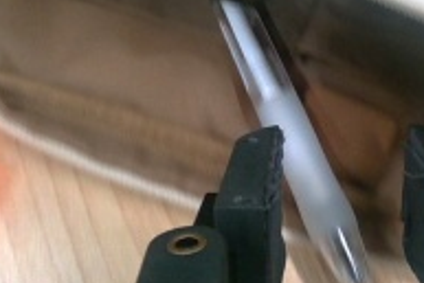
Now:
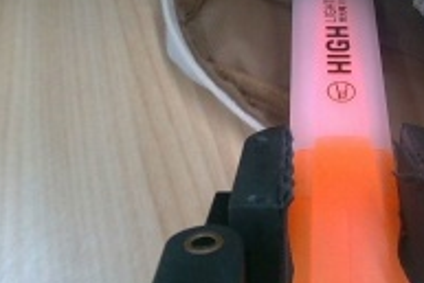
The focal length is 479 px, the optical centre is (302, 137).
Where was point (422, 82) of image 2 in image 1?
[210, 59]
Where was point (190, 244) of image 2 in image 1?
on the gripper
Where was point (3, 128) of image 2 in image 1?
out of view
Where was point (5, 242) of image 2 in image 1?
out of view
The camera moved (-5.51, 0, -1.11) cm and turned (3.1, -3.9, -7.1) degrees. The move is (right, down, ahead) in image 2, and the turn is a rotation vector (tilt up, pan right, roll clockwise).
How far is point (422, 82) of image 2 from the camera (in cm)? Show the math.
In image 1: (210, 59)
Lens distortion: small
Without the rotation = (210, 59) rotated by (-3.1, 3.9, 7.1) degrees = (252, 77)
Parallax in x = 252 - 422 = -170 px
Pixels from centre = 252 - 302 = -50 px
Depth = (focal length · move right - pixels from centre · move ahead) / parallax = (479 · (-5.51) - (-50) · (-1.11)) / (-170) = (-2639.29 - 55.5) / (-170) = -2694.79 / (-170) = 15.9 cm
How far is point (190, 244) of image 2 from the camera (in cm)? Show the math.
In image 1: it moves with the camera, so can't triangulate
Estimated depth ≈ 6.7 cm
